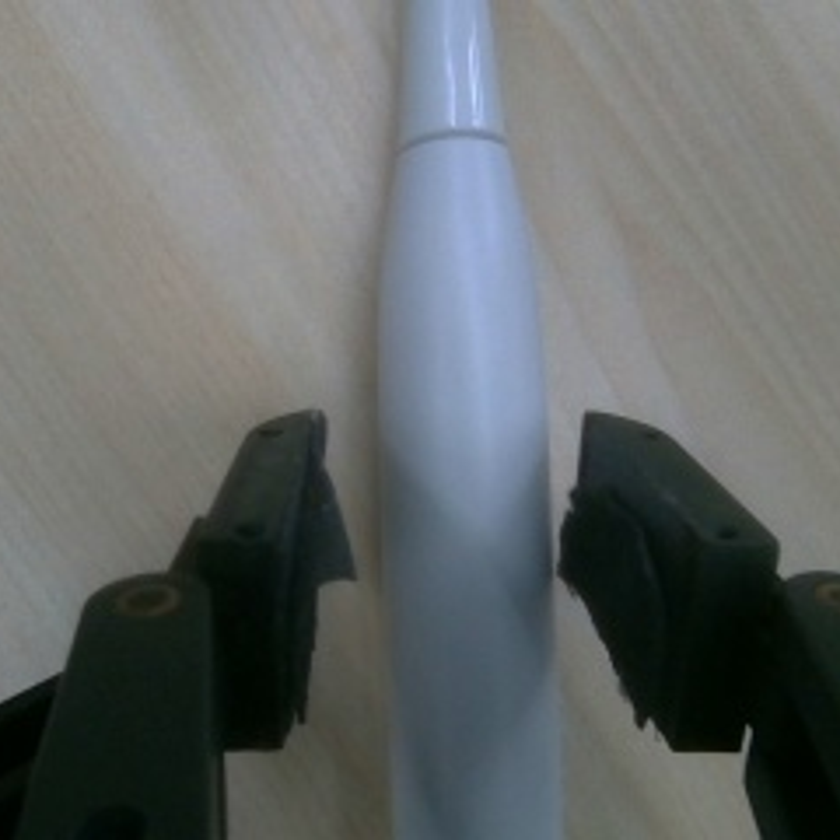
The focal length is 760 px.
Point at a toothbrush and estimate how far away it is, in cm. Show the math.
Pixel: (467, 533)
Opposite edges: (384, 424), (545, 417)
Apparent size = √((545 − 384)² + (424 − 417)²) = 161 px
Actual size ≈ 2.1 cm
Distance = focal length × actual size ÷ apparent size = 760 × 2.1 ÷ 161 = 9.9 cm
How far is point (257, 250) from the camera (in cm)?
12.4
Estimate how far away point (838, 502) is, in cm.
13.6
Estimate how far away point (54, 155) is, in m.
0.121
